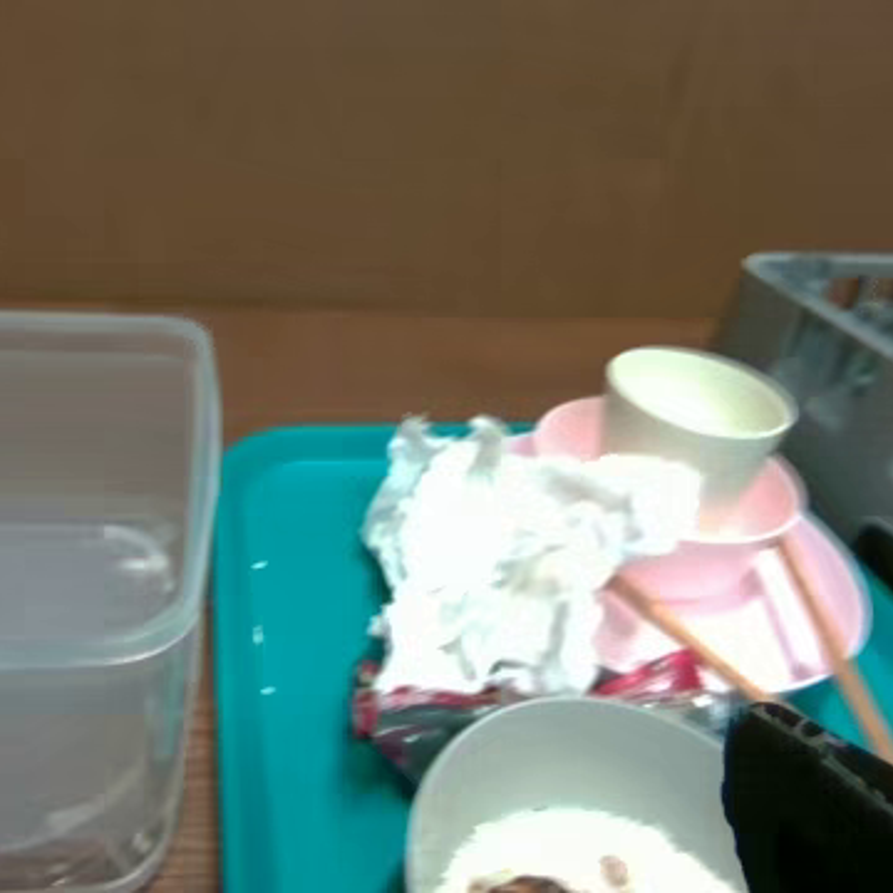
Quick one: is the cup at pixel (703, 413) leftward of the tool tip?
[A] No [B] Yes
A
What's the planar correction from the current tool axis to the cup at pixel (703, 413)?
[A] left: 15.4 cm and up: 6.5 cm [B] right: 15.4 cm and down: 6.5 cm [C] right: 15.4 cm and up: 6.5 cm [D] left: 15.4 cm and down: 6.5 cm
B
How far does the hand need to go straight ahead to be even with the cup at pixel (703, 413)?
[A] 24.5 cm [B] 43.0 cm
A
